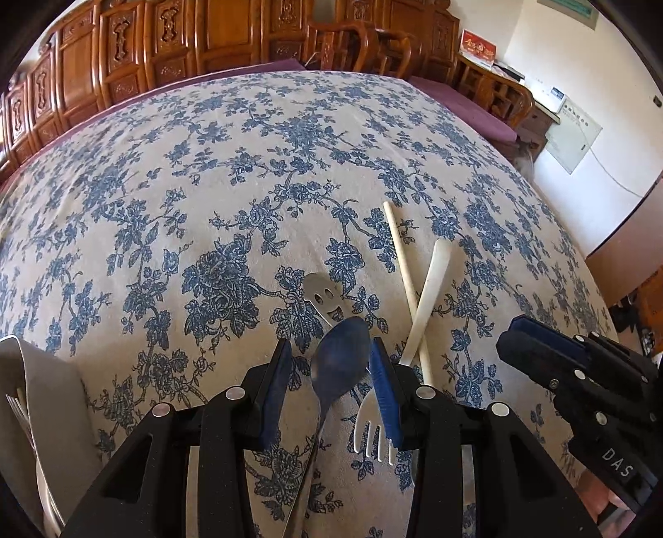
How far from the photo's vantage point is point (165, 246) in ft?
0.490

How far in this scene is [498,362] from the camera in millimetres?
141

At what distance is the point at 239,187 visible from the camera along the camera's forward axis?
0.185 metres

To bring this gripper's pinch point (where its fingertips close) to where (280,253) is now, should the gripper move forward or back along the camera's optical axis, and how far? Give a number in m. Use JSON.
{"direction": "forward", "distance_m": 0.028}

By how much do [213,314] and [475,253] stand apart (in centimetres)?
19.6

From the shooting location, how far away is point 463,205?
21.6 centimetres

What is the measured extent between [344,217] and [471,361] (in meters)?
0.133

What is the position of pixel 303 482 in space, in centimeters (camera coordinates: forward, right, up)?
(9.6, -1.4, -9.9)

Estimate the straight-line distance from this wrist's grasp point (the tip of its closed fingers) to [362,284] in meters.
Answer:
0.046

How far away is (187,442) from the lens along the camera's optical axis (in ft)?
0.199

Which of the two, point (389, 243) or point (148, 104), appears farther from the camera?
point (148, 104)

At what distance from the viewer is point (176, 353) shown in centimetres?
11.8

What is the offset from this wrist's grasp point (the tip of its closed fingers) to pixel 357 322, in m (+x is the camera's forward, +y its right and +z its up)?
(0.003, 0.014, 0.013)

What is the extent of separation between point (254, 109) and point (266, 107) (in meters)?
0.017

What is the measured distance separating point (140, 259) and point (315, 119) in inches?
9.55

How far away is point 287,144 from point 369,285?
0.167 m

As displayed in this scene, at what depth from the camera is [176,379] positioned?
0.366ft

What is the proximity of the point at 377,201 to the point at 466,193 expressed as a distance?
0.362ft

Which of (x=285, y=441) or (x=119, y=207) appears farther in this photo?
(x=119, y=207)

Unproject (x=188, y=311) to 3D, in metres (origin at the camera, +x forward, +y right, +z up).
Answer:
(0.131, -0.083, -0.017)

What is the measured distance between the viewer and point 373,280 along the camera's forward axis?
15.8 centimetres

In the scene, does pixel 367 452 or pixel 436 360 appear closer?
pixel 367 452

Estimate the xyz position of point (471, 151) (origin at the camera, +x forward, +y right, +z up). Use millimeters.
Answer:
(290, 202, 188)

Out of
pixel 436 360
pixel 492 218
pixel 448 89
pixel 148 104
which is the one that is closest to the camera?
pixel 436 360

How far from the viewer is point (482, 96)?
2.702 ft

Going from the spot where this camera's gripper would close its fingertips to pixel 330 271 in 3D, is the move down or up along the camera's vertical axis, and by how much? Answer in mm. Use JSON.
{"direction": "up", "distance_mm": 41}

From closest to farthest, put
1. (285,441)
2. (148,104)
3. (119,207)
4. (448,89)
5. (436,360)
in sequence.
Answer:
1. (285,441)
2. (436,360)
3. (119,207)
4. (148,104)
5. (448,89)
